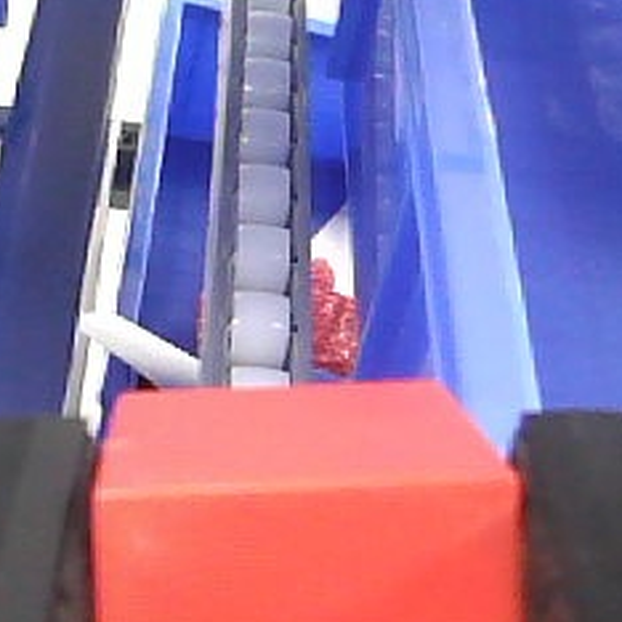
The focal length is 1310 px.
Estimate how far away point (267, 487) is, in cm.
9.5
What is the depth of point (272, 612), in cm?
9.7
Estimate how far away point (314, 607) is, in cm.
9.7
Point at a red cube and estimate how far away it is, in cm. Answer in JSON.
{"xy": [307, 546], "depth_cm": 9.6}
